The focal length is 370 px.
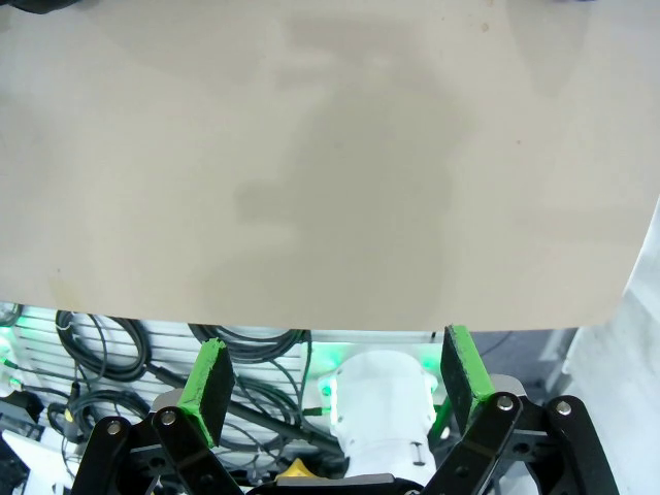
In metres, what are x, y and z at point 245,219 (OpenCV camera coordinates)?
(-0.065, -0.029, 0.283)

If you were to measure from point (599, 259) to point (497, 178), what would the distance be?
0.15m

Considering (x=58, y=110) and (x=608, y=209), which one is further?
(x=608, y=209)

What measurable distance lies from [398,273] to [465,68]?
0.17m

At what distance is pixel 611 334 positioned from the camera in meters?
1.23

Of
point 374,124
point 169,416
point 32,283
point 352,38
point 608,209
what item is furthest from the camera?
point 32,283

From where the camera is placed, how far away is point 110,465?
7.2 cm

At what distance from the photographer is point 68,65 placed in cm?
21.4

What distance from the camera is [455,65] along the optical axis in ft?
0.74

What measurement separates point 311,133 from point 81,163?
19.2 cm

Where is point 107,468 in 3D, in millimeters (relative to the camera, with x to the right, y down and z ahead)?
(-55, 52, 70)

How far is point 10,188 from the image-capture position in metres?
0.26

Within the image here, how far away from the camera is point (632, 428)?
100.1 centimetres

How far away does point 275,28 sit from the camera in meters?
0.21

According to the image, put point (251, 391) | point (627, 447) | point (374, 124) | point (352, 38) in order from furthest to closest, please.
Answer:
point (627, 447) > point (251, 391) > point (374, 124) > point (352, 38)

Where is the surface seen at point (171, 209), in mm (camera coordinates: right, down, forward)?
(-126, -37, 279)

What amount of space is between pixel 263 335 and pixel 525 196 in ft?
1.29

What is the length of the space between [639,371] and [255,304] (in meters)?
1.47

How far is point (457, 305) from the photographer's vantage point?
32.5 centimetres

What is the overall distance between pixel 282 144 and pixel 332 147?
0.117 feet

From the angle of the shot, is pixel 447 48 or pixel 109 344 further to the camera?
pixel 109 344

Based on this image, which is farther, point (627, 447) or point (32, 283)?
point (627, 447)

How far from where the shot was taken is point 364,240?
293 millimetres
